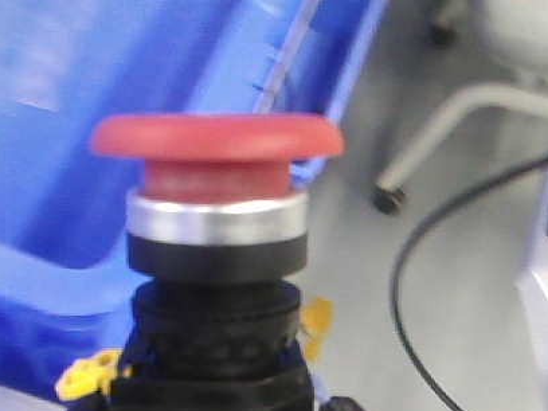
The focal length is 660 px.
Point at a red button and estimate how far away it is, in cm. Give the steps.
Location: (204, 157)
Endpoints: (217, 116), (217, 202)
Apparent size = 202 − 116 = 86 px
True size ≈ 1.2 cm
Distance from the camera = focal length × true size ÷ apparent size = 660 × 1.2 ÷ 86 = 9.2 cm
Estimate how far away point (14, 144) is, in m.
0.40
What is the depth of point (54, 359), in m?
0.28
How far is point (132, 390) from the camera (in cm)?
10.4
